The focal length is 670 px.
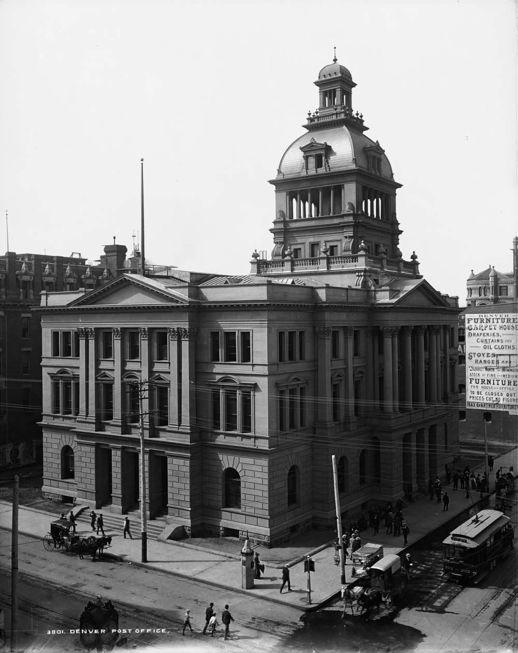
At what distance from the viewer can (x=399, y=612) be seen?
32.7 meters

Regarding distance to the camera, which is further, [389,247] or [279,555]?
[389,247]

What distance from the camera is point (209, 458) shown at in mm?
45000

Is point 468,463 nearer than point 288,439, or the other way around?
point 288,439

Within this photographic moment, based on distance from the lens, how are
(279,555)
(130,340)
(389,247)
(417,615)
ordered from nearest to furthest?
(417,615), (279,555), (130,340), (389,247)

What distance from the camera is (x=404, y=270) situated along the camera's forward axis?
6228cm

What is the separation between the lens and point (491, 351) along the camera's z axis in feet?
112

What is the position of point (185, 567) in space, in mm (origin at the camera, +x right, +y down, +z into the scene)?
(-4219, 13849, 38438)

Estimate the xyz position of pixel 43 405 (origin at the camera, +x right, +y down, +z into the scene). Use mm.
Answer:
(-17607, 6447, 54500)

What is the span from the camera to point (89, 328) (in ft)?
164

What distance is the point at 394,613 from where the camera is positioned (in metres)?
32.5

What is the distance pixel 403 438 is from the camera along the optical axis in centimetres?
5412

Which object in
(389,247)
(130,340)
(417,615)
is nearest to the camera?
(417,615)

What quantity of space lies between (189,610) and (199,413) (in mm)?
15983

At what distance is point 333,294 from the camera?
4856cm

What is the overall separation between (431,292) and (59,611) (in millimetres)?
39197

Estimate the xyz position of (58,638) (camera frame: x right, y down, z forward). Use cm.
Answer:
(-877, 1362, 2919)

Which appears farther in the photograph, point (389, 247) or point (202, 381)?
point (389, 247)

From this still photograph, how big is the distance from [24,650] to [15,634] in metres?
0.97

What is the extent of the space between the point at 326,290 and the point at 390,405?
36.0ft

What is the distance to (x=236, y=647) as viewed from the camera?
95.2 feet

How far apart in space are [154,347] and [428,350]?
25.8 meters

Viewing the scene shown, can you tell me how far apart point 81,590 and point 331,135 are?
44.2 meters
